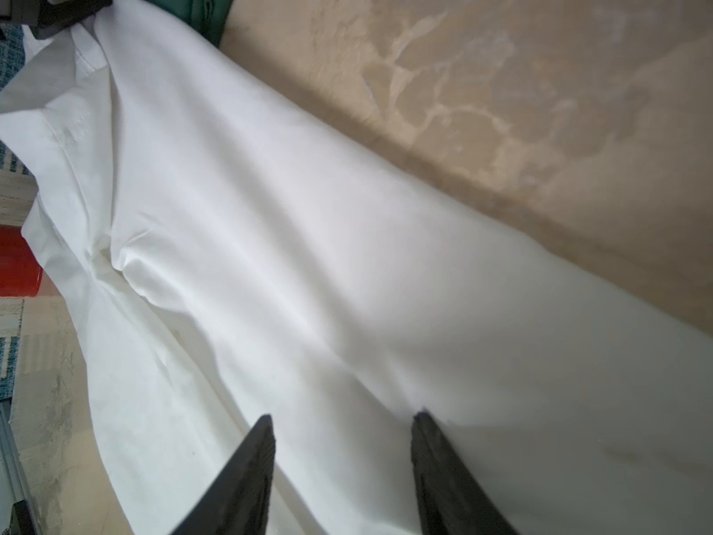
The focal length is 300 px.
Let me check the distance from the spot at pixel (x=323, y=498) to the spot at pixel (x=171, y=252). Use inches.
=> 5.0 inches
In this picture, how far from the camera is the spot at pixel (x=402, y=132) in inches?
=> 4.3 inches
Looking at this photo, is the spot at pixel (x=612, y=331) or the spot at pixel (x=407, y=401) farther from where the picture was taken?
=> The spot at pixel (x=407, y=401)
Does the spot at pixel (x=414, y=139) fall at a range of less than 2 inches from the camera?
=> No
